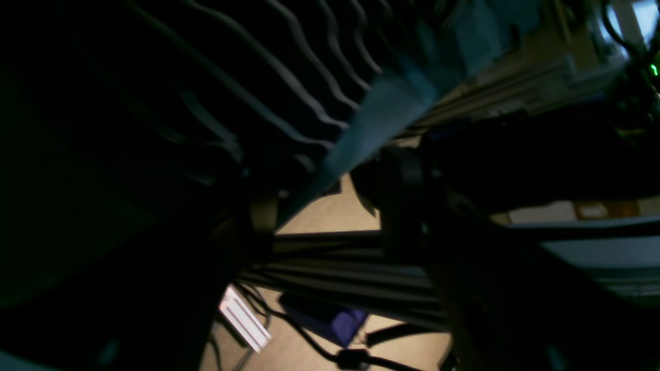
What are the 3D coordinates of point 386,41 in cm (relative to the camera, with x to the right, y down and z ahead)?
(5.4, -15.5, 29.5)

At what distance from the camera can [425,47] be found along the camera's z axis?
0.364m

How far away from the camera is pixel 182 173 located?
0.486 feet

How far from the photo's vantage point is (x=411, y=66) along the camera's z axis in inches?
13.05

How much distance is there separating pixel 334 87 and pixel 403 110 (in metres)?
0.108

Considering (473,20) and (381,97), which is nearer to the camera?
(381,97)

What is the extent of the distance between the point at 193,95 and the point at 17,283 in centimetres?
11.1

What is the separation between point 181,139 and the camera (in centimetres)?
14.9

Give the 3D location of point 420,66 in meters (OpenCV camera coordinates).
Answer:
(0.106, -0.152, 0.348)

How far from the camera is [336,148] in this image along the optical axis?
0.231 m

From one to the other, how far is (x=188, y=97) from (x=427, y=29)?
1.121 ft

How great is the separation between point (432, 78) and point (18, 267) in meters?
0.401

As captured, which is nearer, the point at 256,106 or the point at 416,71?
the point at 256,106

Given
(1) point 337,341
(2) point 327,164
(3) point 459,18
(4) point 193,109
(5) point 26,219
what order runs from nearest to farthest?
(5) point 26,219
(4) point 193,109
(2) point 327,164
(1) point 337,341
(3) point 459,18

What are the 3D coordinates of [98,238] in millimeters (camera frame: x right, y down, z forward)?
(-105, 22, 123)

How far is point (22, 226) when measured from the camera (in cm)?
10.8

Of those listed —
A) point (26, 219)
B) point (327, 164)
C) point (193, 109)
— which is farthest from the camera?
point (327, 164)

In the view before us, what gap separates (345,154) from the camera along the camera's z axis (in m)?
0.238

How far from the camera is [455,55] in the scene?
16.71 inches

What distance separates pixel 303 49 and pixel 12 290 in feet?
0.671

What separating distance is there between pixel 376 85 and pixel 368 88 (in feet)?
0.047

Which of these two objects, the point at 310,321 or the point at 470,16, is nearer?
the point at 310,321

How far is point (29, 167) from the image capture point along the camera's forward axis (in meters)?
0.110
